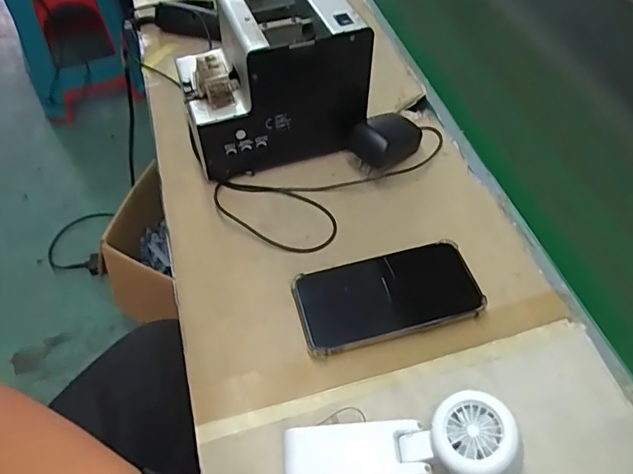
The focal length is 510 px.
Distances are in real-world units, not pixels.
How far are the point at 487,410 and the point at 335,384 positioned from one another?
12.4cm

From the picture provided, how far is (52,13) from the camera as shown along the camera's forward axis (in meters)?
1.749

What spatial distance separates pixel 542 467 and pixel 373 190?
29.9 centimetres

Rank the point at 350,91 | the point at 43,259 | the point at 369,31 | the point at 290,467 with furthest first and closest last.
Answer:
the point at 43,259 > the point at 350,91 > the point at 369,31 > the point at 290,467

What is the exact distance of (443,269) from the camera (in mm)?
478

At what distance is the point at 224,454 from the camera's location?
0.387 metres

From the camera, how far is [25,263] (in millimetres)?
1586

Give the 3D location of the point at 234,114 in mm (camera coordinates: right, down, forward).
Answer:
(-81, -122, 503)

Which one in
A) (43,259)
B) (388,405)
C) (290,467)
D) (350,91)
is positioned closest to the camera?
(290,467)

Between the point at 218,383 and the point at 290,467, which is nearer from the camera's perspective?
the point at 290,467

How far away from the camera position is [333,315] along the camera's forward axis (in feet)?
1.478

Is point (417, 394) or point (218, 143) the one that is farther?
point (218, 143)

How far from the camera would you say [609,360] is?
0.431m

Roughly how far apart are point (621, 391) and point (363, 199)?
0.949ft

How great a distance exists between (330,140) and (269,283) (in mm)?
188

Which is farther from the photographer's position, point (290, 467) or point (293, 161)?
point (293, 161)

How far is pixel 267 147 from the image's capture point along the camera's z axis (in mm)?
549

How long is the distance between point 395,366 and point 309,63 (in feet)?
0.956

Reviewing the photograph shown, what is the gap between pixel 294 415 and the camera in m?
0.405

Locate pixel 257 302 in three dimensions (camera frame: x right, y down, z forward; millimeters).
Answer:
(-54, 60, 469)

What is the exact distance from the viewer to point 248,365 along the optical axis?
428mm

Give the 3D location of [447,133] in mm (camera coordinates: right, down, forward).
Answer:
(153, -121, 596)

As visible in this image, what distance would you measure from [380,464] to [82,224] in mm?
1403
